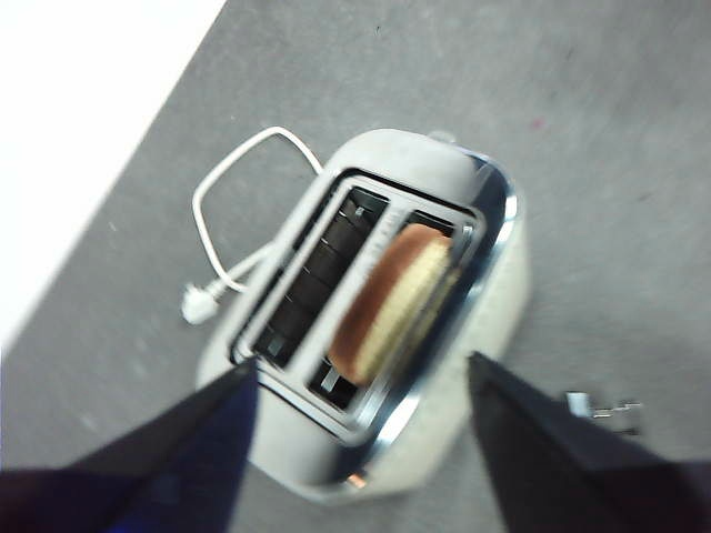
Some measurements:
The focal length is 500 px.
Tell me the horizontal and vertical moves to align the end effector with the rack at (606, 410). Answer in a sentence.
To face the rack at (606, 410) head-on, the hand should translate 203 mm right and 190 mm down.
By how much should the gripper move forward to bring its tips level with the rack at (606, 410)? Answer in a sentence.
Depth-wise, along the approach, the rack at (606, 410) lies in front of the fingers by 241 mm.
